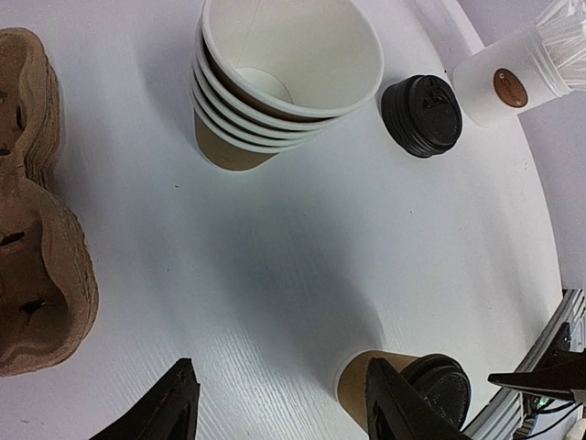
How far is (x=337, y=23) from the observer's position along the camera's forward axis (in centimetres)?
14.6

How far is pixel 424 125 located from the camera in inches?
11.15

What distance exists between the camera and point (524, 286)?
0.38 m

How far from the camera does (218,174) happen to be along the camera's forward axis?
0.803 ft

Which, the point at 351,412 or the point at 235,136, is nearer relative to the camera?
the point at 235,136

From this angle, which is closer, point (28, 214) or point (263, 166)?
point (28, 214)

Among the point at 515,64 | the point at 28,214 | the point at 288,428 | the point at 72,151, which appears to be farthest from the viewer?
the point at 515,64

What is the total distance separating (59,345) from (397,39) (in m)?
0.46

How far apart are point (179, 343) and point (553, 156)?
65.0 cm

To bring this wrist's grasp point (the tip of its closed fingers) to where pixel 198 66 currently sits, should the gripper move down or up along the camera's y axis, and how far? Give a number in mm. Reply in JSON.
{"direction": "up", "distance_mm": 119}

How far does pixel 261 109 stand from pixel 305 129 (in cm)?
2.5

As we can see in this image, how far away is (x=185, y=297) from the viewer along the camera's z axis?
0.728 ft

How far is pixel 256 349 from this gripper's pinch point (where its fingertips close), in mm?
153

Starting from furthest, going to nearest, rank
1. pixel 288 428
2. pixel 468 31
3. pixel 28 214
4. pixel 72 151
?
pixel 468 31
pixel 288 428
pixel 72 151
pixel 28 214

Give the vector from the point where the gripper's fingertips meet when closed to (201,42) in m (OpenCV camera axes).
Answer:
(-0.034, -0.124, 0.020)

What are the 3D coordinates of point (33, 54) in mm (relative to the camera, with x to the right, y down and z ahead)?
(-154, -98, 130)

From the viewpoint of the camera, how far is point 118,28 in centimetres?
23.0

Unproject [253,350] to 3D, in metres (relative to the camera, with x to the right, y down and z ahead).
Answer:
(-0.025, 0.109, 0.232)

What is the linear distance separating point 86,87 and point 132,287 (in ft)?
0.57

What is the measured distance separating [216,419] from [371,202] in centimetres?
23.9

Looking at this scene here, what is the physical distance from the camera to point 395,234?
0.29 meters

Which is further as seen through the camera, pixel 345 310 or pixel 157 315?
pixel 345 310

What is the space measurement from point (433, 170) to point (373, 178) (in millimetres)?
92

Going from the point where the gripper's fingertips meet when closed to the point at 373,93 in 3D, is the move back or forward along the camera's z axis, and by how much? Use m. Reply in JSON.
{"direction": "forward", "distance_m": 0.035}

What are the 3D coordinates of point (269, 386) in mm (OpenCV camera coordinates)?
(-12, 143, 232)

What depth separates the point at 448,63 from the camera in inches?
15.01

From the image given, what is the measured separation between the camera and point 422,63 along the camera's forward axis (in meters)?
0.36
